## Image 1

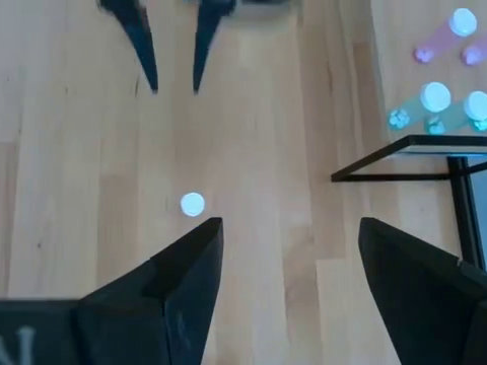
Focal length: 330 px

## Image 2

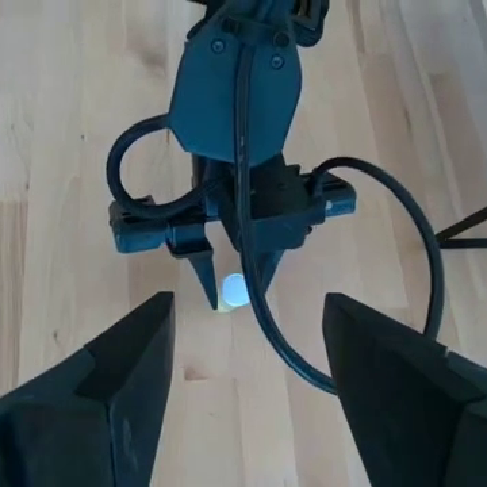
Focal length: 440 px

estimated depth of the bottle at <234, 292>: 14.2 in
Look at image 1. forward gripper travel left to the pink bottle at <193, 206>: 9.7 in
